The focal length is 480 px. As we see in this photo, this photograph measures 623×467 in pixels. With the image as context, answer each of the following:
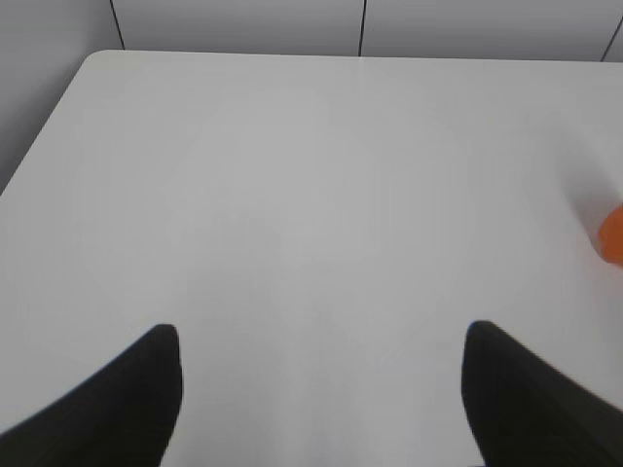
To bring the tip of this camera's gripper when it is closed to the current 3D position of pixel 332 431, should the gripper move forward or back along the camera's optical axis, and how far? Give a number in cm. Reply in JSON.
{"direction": "forward", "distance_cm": 19.5}

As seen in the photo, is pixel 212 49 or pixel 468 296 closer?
pixel 468 296

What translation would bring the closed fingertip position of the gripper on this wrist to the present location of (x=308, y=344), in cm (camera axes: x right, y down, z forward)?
(-0.5, 5.9, 23.7)

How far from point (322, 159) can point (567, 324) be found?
270 millimetres

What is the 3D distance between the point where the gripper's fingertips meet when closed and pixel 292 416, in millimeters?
224

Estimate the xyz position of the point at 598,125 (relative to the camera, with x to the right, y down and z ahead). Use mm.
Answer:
(328, -106, 554)

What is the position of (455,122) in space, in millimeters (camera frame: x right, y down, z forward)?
(166, -110, 554)

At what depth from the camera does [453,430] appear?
1.037 ft

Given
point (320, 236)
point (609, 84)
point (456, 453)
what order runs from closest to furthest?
point (456, 453) → point (320, 236) → point (609, 84)

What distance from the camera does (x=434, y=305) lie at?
0.381 meters

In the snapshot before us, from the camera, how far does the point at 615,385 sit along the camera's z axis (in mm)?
338

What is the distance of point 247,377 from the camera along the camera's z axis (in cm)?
33.9

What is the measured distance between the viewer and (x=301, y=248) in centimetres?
42.0

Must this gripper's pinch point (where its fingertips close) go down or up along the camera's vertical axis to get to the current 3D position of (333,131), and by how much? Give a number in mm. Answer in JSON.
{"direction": "up", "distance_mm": 132}

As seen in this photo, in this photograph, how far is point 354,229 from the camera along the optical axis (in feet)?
1.432

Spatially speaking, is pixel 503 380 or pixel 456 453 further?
pixel 456 453

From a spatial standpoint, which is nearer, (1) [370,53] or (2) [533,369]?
(2) [533,369]

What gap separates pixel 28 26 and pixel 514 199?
1.828 ft

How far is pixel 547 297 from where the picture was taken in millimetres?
389

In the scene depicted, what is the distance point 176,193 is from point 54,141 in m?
0.164

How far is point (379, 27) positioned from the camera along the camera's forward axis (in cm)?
70.5

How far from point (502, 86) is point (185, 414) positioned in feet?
1.729

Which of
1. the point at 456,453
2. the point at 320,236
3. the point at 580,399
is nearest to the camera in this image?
the point at 580,399

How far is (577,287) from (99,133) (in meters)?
0.493

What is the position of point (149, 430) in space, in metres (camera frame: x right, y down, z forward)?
(-0.034, 0.044, 0.100)

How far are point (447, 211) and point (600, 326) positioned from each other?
0.502ft

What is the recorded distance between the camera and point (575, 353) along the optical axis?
0.355 m
